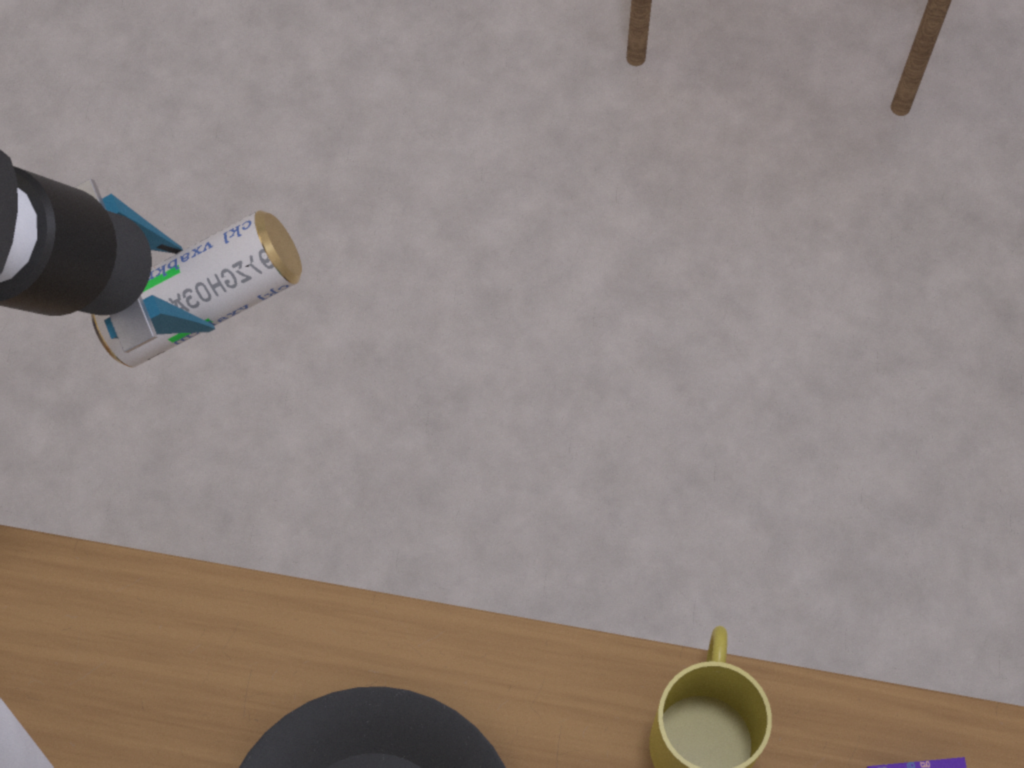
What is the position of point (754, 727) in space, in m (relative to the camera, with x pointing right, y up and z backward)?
(0.176, -0.250, -1.260)

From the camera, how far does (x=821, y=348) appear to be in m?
2.303

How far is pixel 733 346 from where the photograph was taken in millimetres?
2306

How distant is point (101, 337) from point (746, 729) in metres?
0.551

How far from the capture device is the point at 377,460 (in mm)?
2249

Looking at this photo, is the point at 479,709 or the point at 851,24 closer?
the point at 479,709

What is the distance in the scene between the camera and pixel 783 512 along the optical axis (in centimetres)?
221.6

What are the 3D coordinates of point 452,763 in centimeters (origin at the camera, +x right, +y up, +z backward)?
(-4.4, -27.9, -127.5)

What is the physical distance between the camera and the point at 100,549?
135.2cm

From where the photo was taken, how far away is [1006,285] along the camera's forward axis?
2.336 meters

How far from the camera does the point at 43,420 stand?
2276 millimetres

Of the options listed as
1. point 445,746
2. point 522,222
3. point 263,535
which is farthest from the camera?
point 522,222

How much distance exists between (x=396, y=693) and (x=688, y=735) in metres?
0.219

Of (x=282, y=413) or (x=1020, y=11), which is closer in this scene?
(x=282, y=413)

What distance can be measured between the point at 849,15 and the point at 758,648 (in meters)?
0.948

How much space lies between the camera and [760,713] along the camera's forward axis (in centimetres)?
122.4

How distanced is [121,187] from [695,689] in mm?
1411
